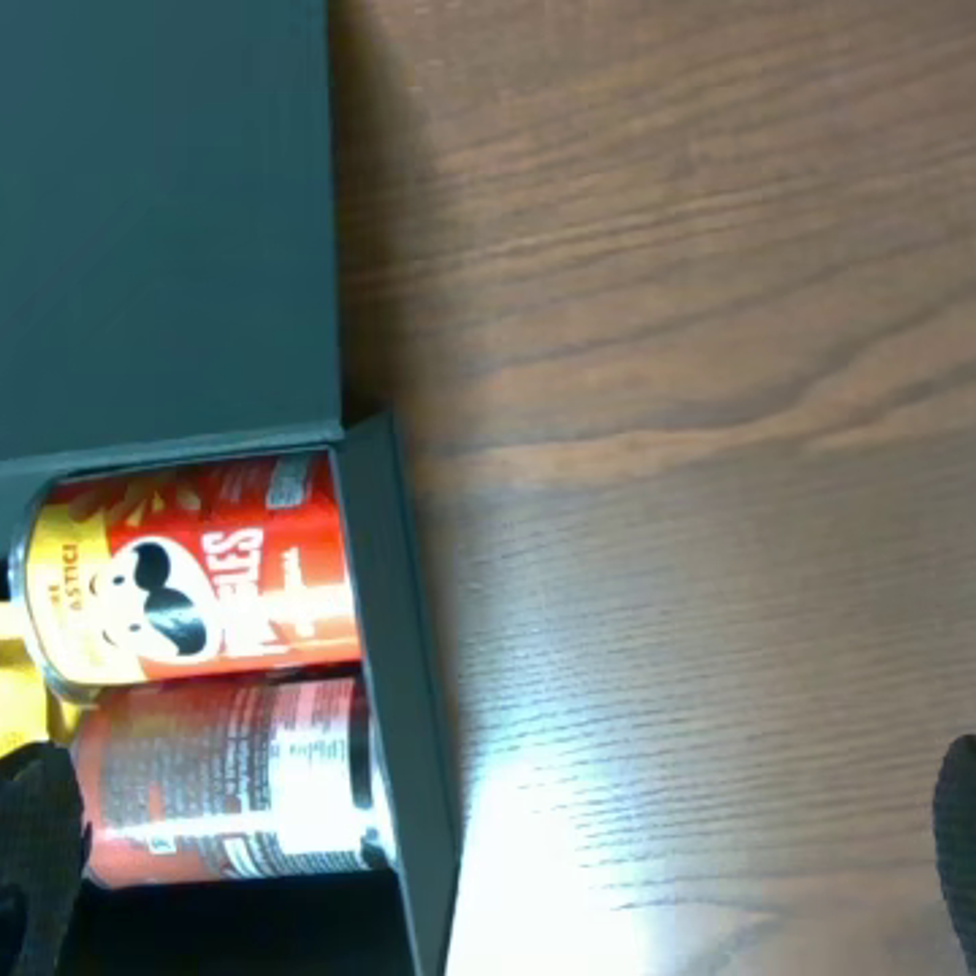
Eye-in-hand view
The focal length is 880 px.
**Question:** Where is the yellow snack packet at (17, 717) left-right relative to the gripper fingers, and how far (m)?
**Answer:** 0.166 meters to the left

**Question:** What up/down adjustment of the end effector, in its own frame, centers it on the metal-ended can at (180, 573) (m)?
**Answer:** 0.056 meters down

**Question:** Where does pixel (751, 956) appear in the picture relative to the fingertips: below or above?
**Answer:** below

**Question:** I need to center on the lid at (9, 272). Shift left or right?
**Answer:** left

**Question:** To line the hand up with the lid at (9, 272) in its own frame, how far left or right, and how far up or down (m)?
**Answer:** 0.140 meters to the left / 0.022 meters up

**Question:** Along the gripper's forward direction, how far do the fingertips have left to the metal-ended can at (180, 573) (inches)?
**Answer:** 5.7 inches

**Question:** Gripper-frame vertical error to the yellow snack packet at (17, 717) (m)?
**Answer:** 0.128 meters down

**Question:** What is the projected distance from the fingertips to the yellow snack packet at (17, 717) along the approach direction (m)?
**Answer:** 0.169 meters

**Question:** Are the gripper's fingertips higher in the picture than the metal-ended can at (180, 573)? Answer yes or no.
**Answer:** no

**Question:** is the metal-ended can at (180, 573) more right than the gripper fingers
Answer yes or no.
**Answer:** no

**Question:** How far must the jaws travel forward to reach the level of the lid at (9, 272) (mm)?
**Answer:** 180 millimeters

